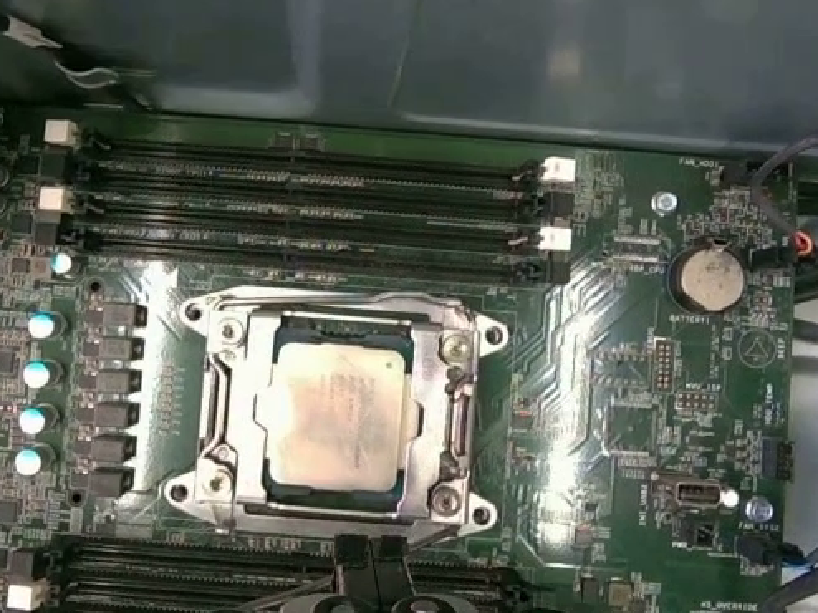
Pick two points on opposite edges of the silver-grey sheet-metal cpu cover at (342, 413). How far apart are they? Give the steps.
True span ≈ 8.3 cm
Opposite edges: (202, 404), (474, 423)
Apparent span = √((474 − 202)² + (423 − 404)²) = 273 px
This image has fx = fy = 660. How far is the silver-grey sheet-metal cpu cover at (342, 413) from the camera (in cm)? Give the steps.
Distance = focal length × true span / apparent span = 660 × 8.3 / 273 = 20.1 cm
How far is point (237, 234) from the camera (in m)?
0.206
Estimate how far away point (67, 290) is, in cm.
20.6
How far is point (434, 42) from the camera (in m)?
0.154
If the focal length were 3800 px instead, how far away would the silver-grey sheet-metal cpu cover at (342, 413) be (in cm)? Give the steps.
Distance = focal length × true span / apparent span = 3800 × 8.3 / 273 = 115.5 cm
